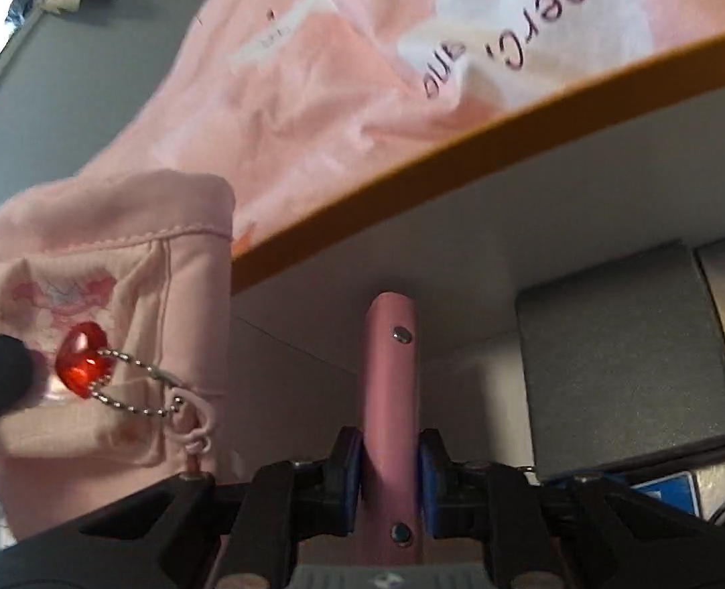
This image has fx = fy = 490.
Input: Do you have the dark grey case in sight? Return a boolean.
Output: true
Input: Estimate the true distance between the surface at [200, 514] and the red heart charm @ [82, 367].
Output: 2.4 in
